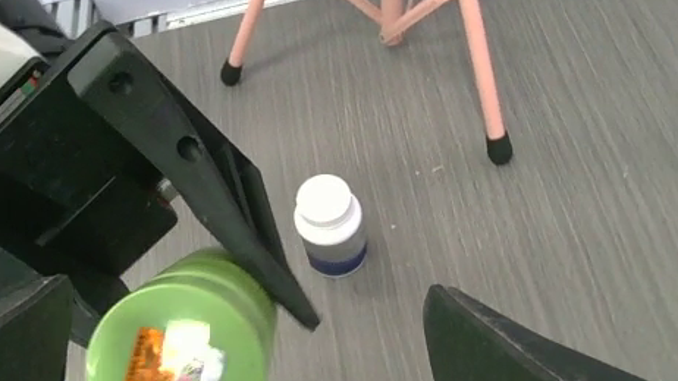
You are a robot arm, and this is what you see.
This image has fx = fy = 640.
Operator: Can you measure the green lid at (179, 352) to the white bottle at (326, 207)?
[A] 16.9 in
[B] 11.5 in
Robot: [B] 11.5 in
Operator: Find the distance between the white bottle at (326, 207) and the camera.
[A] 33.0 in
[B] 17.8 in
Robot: [B] 17.8 in
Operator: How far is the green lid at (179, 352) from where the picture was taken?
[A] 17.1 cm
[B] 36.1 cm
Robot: [A] 17.1 cm
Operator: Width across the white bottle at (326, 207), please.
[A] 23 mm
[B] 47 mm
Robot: [B] 47 mm
